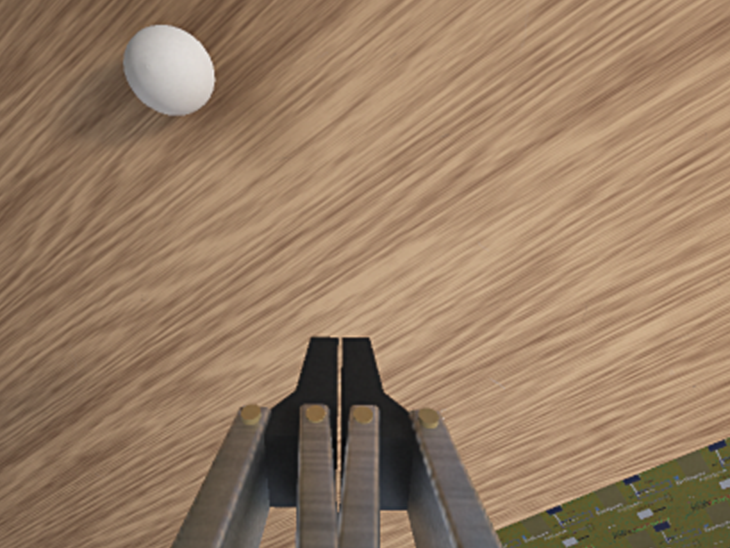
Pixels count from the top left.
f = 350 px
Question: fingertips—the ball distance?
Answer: 14.2 centimeters.

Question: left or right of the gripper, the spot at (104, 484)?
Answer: Left.

